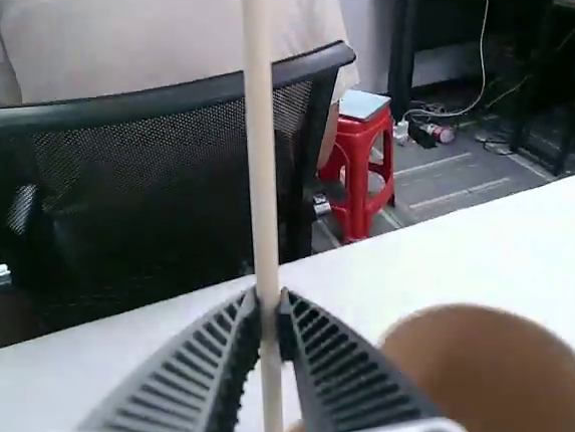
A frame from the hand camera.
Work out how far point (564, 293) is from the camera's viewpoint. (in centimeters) 40.1 cm
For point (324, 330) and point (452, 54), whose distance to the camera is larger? point (452, 54)
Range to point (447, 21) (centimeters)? 183.9 cm
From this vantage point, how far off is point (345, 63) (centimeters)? 45.3 cm
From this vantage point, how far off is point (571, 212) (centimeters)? 47.2 cm
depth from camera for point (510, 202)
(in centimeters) 48.3 cm
